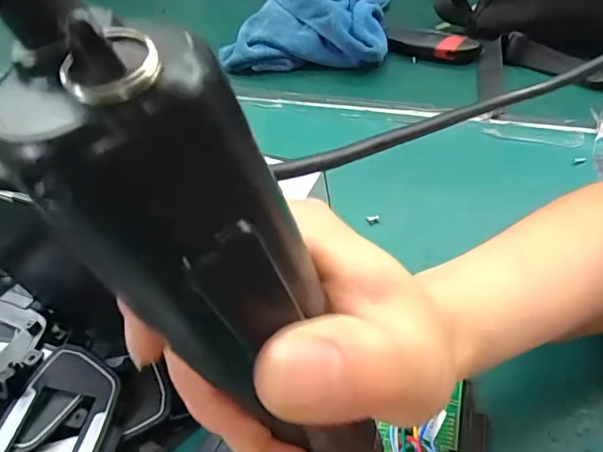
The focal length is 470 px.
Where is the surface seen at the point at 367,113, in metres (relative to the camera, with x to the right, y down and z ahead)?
(0.070, -0.116, 0.483)

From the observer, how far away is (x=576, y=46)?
1.617 feet

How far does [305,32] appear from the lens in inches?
21.81

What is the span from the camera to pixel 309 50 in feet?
1.815

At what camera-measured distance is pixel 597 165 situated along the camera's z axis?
38.2cm

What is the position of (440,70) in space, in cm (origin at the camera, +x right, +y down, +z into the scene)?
(15.9, -17.7, 52.2)

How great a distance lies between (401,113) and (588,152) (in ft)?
0.586

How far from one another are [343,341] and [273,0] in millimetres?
560

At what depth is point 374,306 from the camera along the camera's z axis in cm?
13.1

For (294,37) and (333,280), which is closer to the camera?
(333,280)

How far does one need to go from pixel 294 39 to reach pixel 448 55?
0.590ft

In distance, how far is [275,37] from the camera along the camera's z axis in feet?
1.818

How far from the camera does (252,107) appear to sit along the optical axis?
20.02 inches

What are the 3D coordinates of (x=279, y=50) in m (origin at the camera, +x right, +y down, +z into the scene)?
(-0.024, -0.205, 0.554)

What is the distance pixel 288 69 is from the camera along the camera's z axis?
56.3cm

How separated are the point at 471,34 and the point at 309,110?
9.13 inches

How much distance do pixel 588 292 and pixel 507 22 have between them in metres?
0.427

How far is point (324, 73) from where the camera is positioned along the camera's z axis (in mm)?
550

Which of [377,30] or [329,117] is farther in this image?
[377,30]

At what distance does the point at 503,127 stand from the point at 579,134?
0.221 ft

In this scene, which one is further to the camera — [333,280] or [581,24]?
[581,24]
